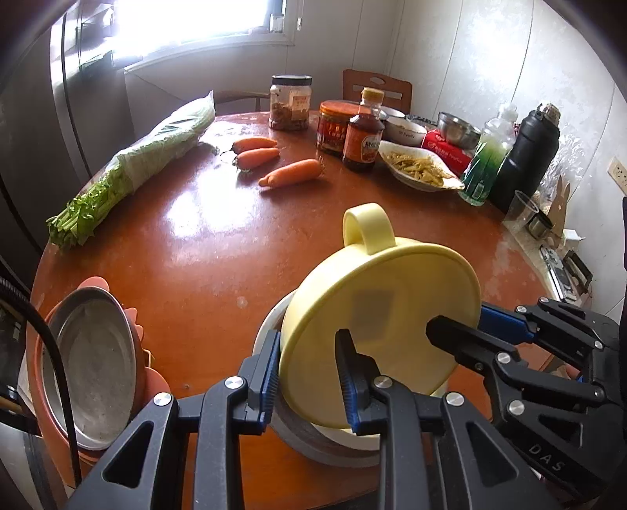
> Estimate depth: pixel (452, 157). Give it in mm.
419
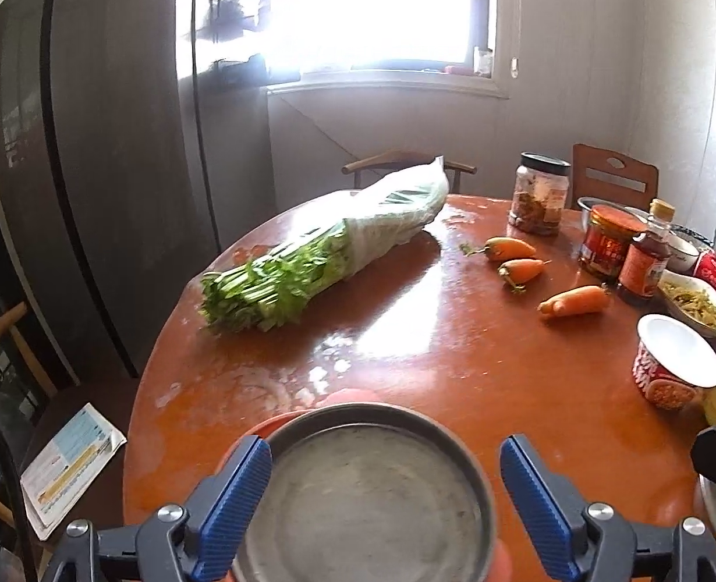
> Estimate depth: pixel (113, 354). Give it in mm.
1100
